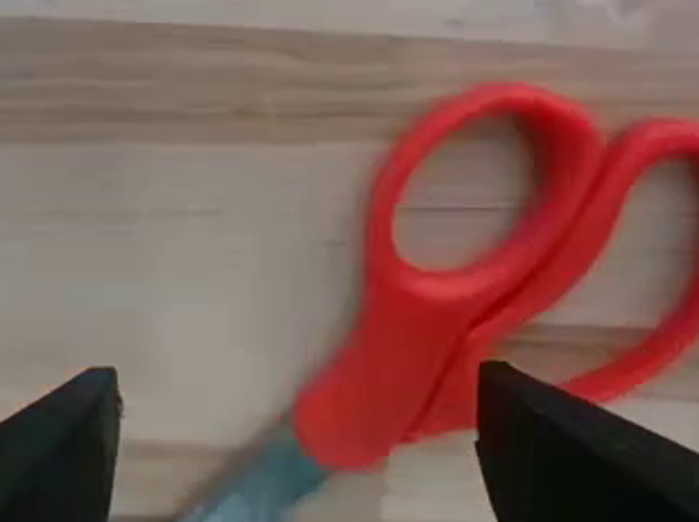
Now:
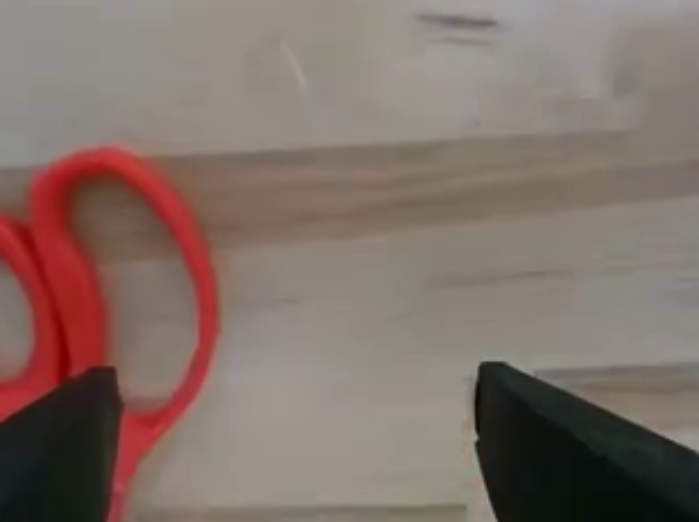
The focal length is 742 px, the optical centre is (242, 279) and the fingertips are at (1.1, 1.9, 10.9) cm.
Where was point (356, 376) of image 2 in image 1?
[276, 308]
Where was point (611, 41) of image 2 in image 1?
out of view
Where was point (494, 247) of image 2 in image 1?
[451, 176]
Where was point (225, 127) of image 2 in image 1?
out of view
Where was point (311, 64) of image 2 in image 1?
out of view
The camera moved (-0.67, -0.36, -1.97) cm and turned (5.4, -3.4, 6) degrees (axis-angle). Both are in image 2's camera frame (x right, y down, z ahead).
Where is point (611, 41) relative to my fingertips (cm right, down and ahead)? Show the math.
Same point in image 1: out of view, so can't triangulate
Depth ~ 12.1 cm
Right of the camera = (x - centre x) * depth / focal length = (611 - 242) * 12.1 / 742 = 6.0 cm
Down from the camera = (y - centre y) * depth / focal length = (41 - 279) * 12.1 / 742 = -3.9 cm
Offset = (right, down, depth) - fingertips = (6.0, -3.9, 12.1) - (1.1, 1.9, 10.9) = (4.9, -5.8, 1.2) cm
Between the fingers? no
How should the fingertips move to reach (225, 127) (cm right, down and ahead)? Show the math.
Same point in image 1: out of view, so can't triangulate
Depth ~ 12.9 cm
Right of the camera = (x - centre x) * depth / focal length = (225 - 242) * 12.9 / 742 = -0.3 cm
Down from the camera = (y - centre y) * depth / focal length = (127 - 279) * 12.9 / 742 = -2.6 cm
Offset = (right, down, depth) - fingertips = (-0.3, -2.6, 12.9) - (1.1, 1.9, 10.9) = (-1.4, -4.5, 2.0) cm
Between the fingers? no
